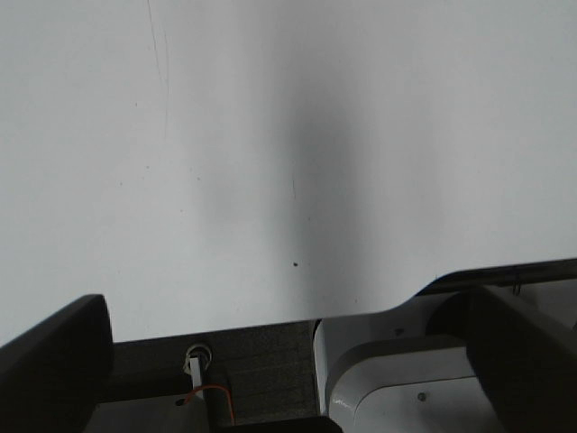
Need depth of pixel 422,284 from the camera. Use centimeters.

It's about 33.3 centimeters away.

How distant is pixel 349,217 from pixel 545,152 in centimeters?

About 15.0 centimeters.

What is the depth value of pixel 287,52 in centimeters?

The depth is 32.2 centimeters.

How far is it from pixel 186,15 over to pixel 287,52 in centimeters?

My estimate is 7.6 centimeters.

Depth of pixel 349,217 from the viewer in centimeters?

Looks like 33.0 centimeters.

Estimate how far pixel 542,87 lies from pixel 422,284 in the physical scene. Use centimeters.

16.7 centimeters

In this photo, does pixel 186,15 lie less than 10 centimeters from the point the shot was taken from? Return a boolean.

false

